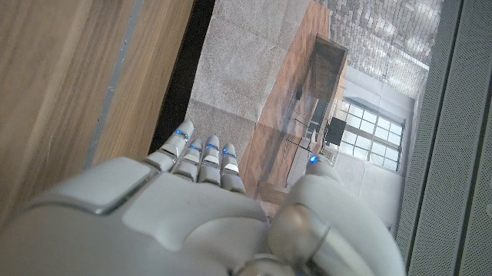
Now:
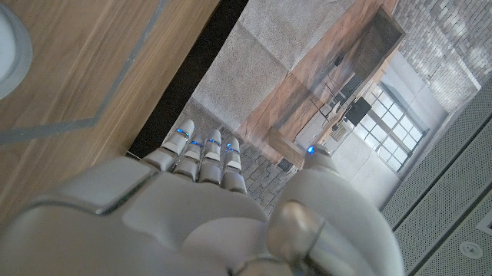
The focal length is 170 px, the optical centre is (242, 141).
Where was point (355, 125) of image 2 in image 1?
[338, 144]
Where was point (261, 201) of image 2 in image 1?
hidden
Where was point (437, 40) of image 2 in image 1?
[375, 44]
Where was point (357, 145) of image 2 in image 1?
[349, 162]
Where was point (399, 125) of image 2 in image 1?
[378, 127]
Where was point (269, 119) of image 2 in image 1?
[253, 174]
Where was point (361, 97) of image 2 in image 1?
[333, 117]
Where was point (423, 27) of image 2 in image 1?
[360, 38]
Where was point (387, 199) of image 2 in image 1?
[400, 201]
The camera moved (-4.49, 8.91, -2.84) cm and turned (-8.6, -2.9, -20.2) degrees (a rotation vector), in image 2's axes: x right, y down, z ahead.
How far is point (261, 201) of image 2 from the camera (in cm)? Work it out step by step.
Match in image 1: hidden, so can't triangulate
Depth by eye ~ 58.6 cm
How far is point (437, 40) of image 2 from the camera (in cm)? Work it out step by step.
Match in image 1: (375, 44)
Lens distortion: small, but non-square pixels can throw off triangulation
Depth by eye ~ 52.8 cm
